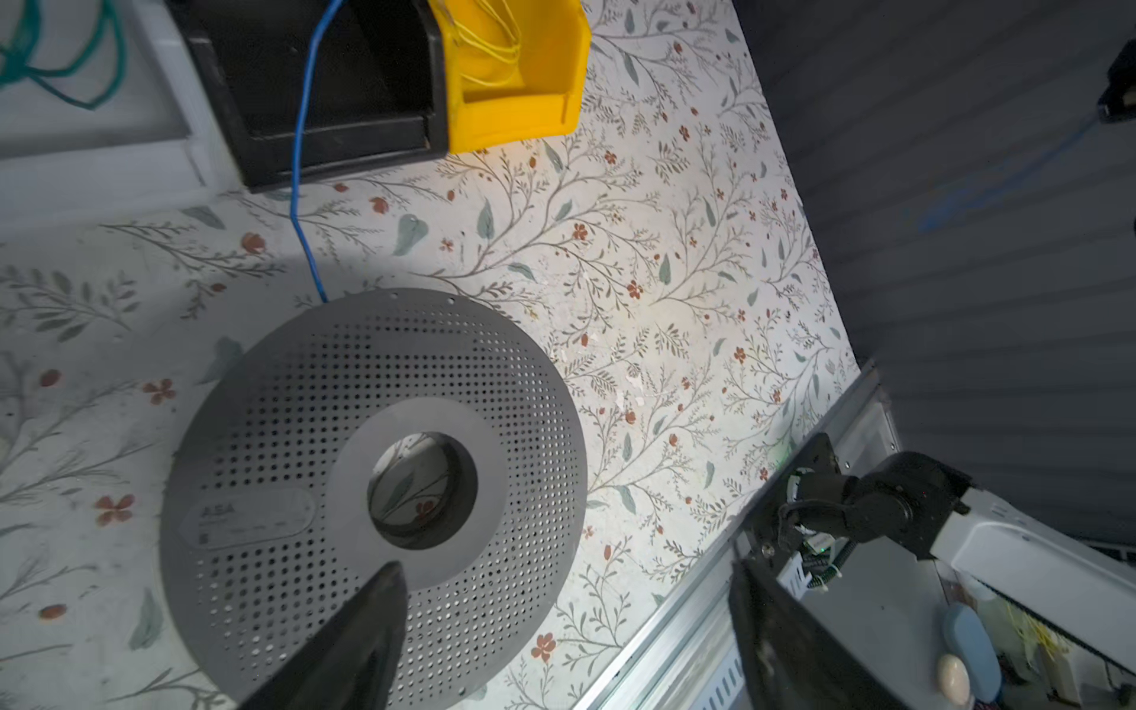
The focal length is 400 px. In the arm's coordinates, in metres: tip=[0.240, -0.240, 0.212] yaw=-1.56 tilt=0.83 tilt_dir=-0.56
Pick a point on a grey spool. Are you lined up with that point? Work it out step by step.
Grey spool: at (384, 365)
Spot straight below the gripper: (409, 497)
Offset right in the image ≈ -0.028 m
Offset up in the image ≈ 0.068 m
Image right, in the arm's axes = (cos(yaw), sin(yaw)) = (cos(-1.56), sin(-1.56)) = (0.011, -1.000)
Image up, in the arm's axes = (-sin(yaw), cos(yaw)) = (1.000, 0.011)
Move = offset right * image right + offset up * image up = -0.028 * (0.011, -1.000) + 0.068 * (1.000, 0.011) = (0.068, 0.029) m
Target = tip + move = (0.240, -0.240) + (0.068, 0.029) = (0.308, -0.211) m
Distance to move = sqrt(0.068^2 + 0.029^2) = 0.074 m
Lined up (within 0.02 m)? 0.074 >= 0.02, so no
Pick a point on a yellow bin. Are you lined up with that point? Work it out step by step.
Yellow bin: at (530, 107)
Spot straight below the gripper: (409, 497)
Offset right in the image ≈ 0.059 m
Offset up in the image ≈ 0.266 m
Image right, in the arm's axes = (cos(yaw), sin(yaw)) = (cos(-1.56), sin(-1.56)) = (0.011, -1.000)
Image up, in the arm's axes = (-sin(yaw), cos(yaw)) = (1.000, 0.011)
Move = offset right * image right + offset up * image up = 0.059 * (0.011, -1.000) + 0.266 * (1.000, 0.011) = (0.267, -0.056) m
Target = tip + move = (0.240, -0.240) + (0.267, -0.056) = (0.507, -0.296) m
Distance to move = sqrt(0.267^2 + (-0.056)^2) = 0.273 m
Lined up (within 0.02 m)? 0.273 >= 0.02, so no
